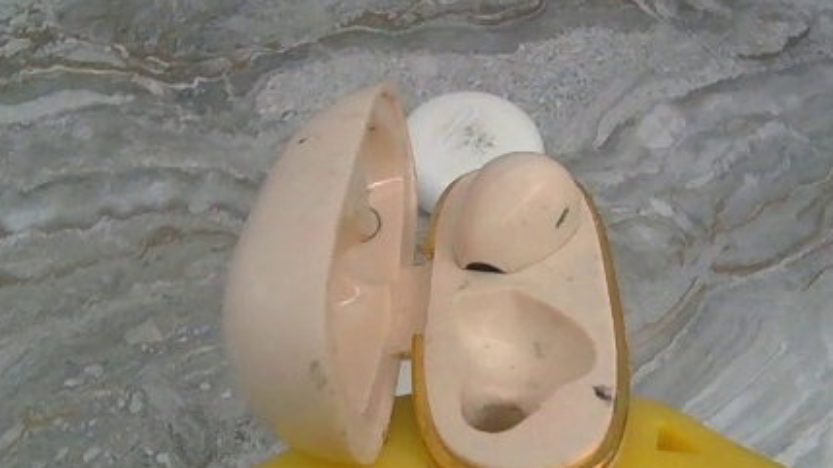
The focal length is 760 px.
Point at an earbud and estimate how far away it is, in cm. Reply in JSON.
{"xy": [523, 204], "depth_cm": 8.4}
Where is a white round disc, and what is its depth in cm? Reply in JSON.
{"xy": [457, 129], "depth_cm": 25.0}
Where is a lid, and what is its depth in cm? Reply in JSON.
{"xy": [325, 303], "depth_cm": 6.7}
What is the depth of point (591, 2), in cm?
32.7
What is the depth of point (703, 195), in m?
0.27
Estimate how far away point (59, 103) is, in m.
0.27
